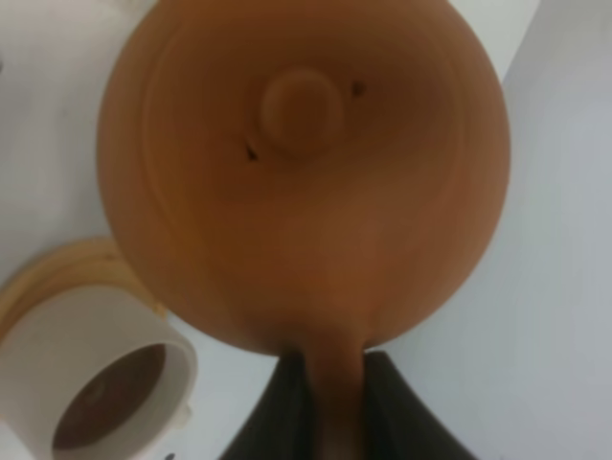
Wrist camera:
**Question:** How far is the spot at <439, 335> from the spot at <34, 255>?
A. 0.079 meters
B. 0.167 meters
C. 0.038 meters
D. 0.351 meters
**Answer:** D

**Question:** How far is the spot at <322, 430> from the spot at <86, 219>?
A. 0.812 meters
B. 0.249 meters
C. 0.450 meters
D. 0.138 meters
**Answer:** D

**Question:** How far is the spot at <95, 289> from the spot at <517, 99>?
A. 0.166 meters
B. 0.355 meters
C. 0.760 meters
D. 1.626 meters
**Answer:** B

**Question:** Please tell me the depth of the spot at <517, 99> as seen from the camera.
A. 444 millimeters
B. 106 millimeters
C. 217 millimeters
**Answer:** A

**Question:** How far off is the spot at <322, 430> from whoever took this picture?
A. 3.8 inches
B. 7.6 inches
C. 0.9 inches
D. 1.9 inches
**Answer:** A

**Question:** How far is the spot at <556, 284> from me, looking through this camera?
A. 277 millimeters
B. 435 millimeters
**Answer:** B

